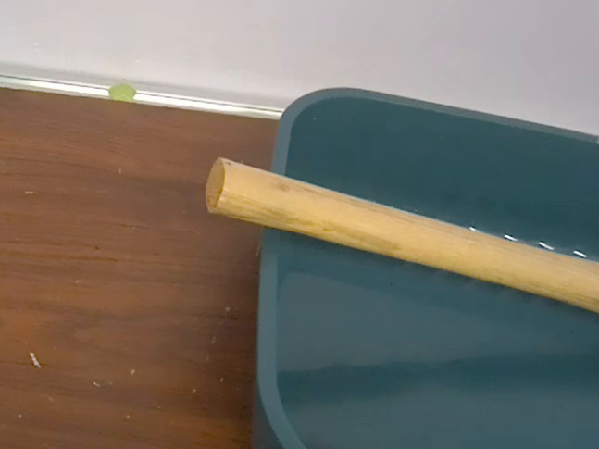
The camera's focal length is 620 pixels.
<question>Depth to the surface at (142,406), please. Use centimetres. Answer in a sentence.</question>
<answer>The surface at (142,406) has a depth from the camera of 30.2 centimetres.</answer>
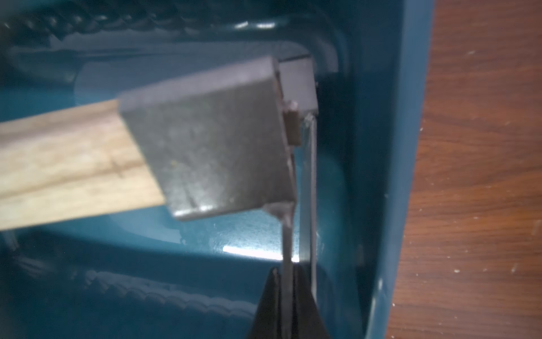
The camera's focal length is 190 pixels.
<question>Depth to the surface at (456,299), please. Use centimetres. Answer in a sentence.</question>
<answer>The surface at (456,299) has a depth from the camera of 13.7 centimetres.</answer>
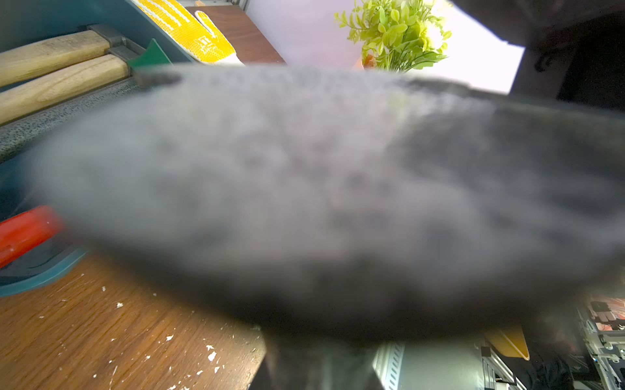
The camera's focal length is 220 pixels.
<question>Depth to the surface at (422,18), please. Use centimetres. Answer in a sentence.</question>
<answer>The surface at (422,18) has a depth from the camera of 41.3 centimetres.</answer>
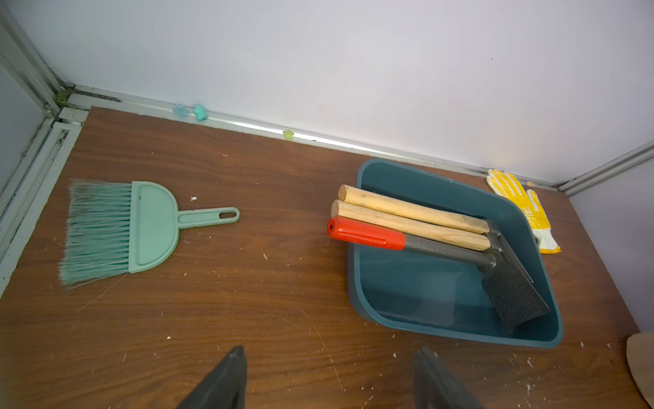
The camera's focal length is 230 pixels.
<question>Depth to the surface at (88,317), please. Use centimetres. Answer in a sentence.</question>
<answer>The surface at (88,317) has a depth from the camera of 25.1 centimetres.</answer>
